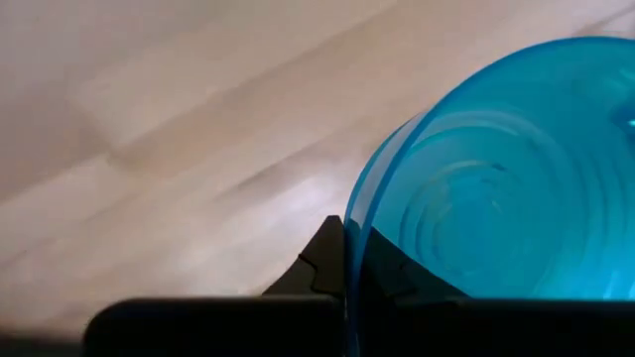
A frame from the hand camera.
[request] How far apart are the spot at pixel (46, 297) and the spot at pixel (150, 265) in real space, point to point?
1: 2.2 inches
2: 3.4 inches
[reply] 2: 3.4 inches
[request] How far apart are the spot at pixel (580, 228) and the spot at pixel (285, 125) in real space, point to point?
1: 7.7 inches
2: 5.2 inches
3: 2.4 inches
4: 3.5 inches
[reply] 1: 7.7 inches
[request] How far apart are the spot at pixel (472, 224) and the spot at pixel (516, 290) in real space, point to point?
1: 1.6 inches
2: 1.1 inches
3: 3.1 inches
4: 2.2 inches
[reply] 2: 1.1 inches
[request] Find the distance between the spot at pixel (285, 125) and the camera.
1: 3.1 inches
2: 18.2 inches
3: 5.6 inches
4: 10.1 inches
[reply] 4: 10.1 inches
[request] Which is farther out, the spot at pixel (150, 265) or the spot at pixel (580, 228)?
1: the spot at pixel (580, 228)
2: the spot at pixel (150, 265)
[reply] 2: the spot at pixel (150, 265)
[request] please estimate depth for the spot at pixel (516, 290)
1: 6.8 inches
2: 4.4 inches
3: 2.9 inches
[reply] 2: 4.4 inches
[request] Find the depth of the spot at pixel (43, 333).
1: 22.8 inches
2: 40.8 inches
3: 12.7 inches
[reply] 3: 12.7 inches
